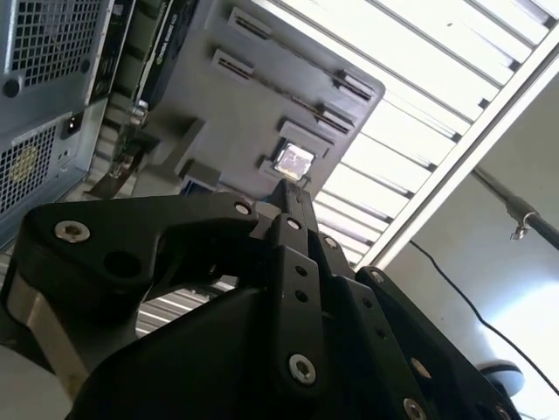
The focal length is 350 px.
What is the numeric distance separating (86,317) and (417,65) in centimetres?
34.8

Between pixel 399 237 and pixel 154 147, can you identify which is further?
pixel 399 237

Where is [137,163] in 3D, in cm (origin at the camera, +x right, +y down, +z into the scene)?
(-13.4, -4.4, 32.8)

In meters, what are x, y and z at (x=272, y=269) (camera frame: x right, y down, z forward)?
(-0.002, 0.016, 0.091)

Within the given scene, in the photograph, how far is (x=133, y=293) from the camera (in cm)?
6.6

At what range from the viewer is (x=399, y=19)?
30.7 centimetres

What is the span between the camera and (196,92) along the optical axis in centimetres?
33.3

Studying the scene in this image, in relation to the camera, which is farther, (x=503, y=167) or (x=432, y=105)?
(x=503, y=167)

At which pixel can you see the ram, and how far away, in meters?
(153,52), 0.250 meters

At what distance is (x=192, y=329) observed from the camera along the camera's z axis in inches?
2.70

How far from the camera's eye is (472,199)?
1.127 m

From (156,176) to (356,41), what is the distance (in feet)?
0.721

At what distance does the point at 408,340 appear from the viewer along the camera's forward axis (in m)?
0.096

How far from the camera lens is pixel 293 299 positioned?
0.079 meters

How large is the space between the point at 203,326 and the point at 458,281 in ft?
4.765

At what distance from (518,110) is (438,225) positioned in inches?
35.69

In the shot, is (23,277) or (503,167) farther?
(503,167)

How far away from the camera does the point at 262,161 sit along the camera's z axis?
1.214 feet
